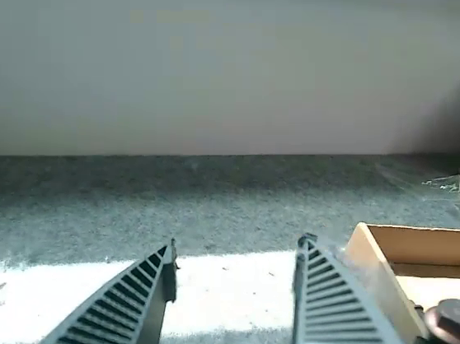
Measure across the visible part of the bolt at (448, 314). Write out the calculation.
Real size: about 1.2 cm
Edges: (448, 299), (448, 332)
Apparent size = 332 - 299 = 33 px
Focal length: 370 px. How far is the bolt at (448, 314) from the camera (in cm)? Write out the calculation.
Depth = focal length * real size / apparent size = 370 * 1.2 / 33 = 13.5 cm
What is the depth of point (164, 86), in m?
0.44
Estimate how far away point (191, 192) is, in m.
0.43
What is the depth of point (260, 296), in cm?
31.9
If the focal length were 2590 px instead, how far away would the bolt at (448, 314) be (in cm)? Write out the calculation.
Depth = focal length * real size / apparent size = 2590 * 1.2 / 33 = 94.2 cm
